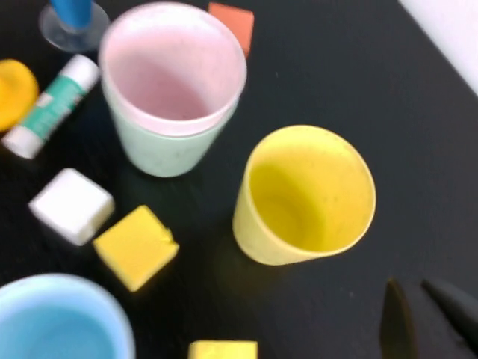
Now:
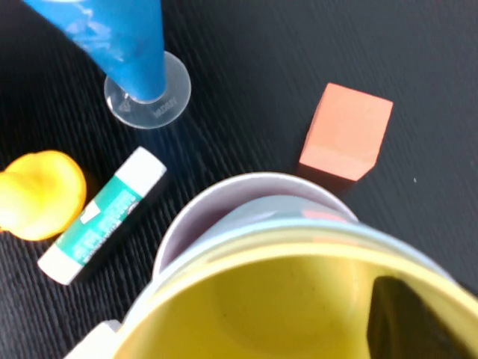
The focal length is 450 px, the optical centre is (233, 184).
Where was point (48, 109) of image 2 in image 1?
out of view
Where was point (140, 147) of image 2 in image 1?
[77, 54]
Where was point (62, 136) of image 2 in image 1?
[9, 53]
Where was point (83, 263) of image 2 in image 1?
[43, 138]
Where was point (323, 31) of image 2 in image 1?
out of view
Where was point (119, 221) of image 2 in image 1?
[68, 106]
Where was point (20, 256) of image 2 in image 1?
out of view
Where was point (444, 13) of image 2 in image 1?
out of view
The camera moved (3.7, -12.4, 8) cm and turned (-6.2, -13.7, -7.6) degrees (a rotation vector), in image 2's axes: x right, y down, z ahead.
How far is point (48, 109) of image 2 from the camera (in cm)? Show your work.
Match in image 1: out of view, so can't triangulate
Depth by eye ≈ 28.3 cm
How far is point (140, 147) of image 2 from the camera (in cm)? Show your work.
Match in image 1: (77, 54)
Lens distortion: small
Corrected for the turn = (77, 54) rotated by (6.2, 13.7, 7.6) degrees = (208, -6)
Parallax in y = -6 − 147 = -153 px
Pixels from centre = -6 − 184 = -190 px
Depth = (focal length × move down − pixels from centre × move ahead) / parallax = (450 × (-12.4) − (-190) × 8) / (-153) = (-5580 − (-1520)) / (-153) = -4060 / (-153) = 26.5 cm
